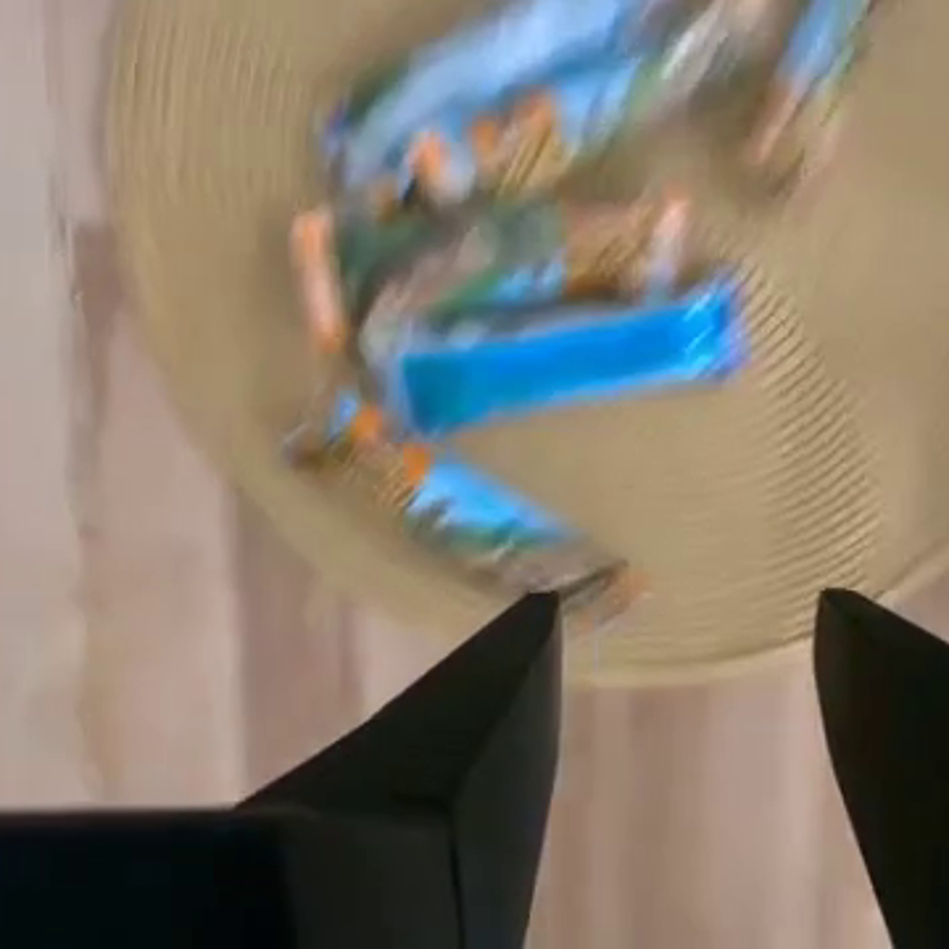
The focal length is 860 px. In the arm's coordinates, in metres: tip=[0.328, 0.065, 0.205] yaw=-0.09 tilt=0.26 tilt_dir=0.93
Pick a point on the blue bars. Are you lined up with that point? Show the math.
Blue bars: at (554, 357)
Spot straight below the gripper: (551, 448)
Offset right in the image ≈ 0.000 m
Offset up in the image ≈ 0.034 m
Image right, in the arm's axes = (cos(yaw), sin(yaw)) = (cos(-0.09), sin(-0.09)) = (0.996, -0.090)
Image up, in the arm's axes = (-sin(yaw), cos(yaw)) = (0.090, 0.996)
Move = offset right × image right + offset up × image up = 0.000 × (0.996, -0.090) + 0.034 × (0.090, 0.996) = (0.003, 0.034) m
Goal = tip + move = (0.328, 0.065) + (0.003, 0.034) = (0.331, 0.099) m
Length of the move = √(0.003² + 0.034²) = 0.034 m
Lined up (within 0.02 m)? 0.034 ≥ 0.02, so no
